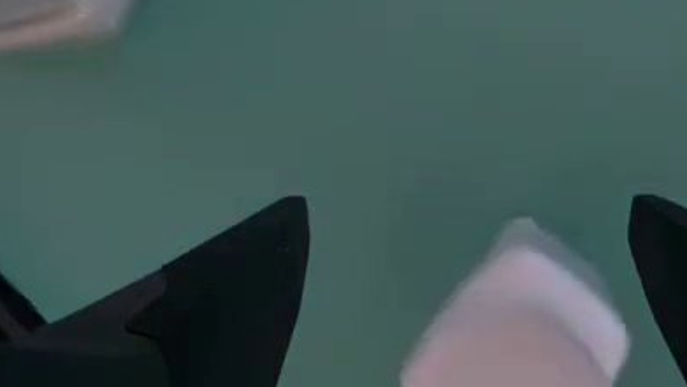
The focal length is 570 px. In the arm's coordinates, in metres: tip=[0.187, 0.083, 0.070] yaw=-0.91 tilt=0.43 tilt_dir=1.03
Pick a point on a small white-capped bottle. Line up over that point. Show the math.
Small white-capped bottle: pixel (519, 338)
Going straight down, the gripper lands at: (491, 195)
Offset right in the picture ≈ 0.009 m
Offset up in the picture ≈ -0.024 m
Picture right, in the arm's axes = (cos(yaw), sin(yaw)) = (cos(-0.91), sin(-0.91)) = (0.614, -0.790)
Picture up, in the arm's axes = (-sin(yaw), cos(yaw)) = (0.790, 0.614)
Move = offset right × picture right + offset up × picture up = 0.009 × (0.614, -0.790) + (-0.024) × (0.790, 0.614) = (-0.013, -0.022) m
Target = tip + move = (0.187, 0.083) + (-0.013, -0.022) = (0.174, 0.061) m
Length of the move = √((-0.013)² + (-0.022)²) = 0.026 m
Lined up before the move (within 0.02 m)? 0.026 ≥ 0.02, so no
